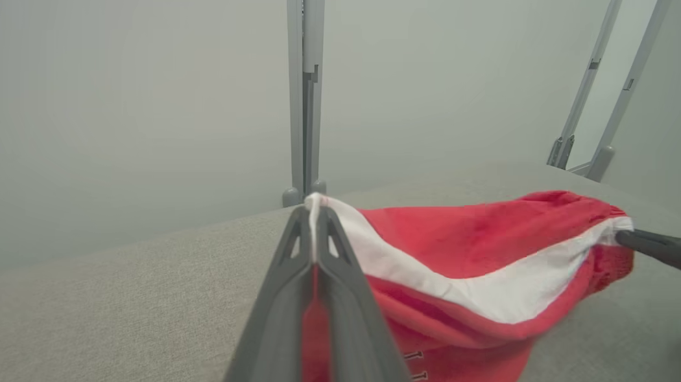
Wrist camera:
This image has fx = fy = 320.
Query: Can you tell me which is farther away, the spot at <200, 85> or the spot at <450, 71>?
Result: The spot at <450, 71>.
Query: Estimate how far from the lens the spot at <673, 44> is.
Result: 828 mm.
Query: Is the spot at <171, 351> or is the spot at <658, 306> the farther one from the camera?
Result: The spot at <658, 306>.
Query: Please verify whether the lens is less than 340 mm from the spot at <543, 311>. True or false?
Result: True.
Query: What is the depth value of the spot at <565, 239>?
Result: 237 mm.
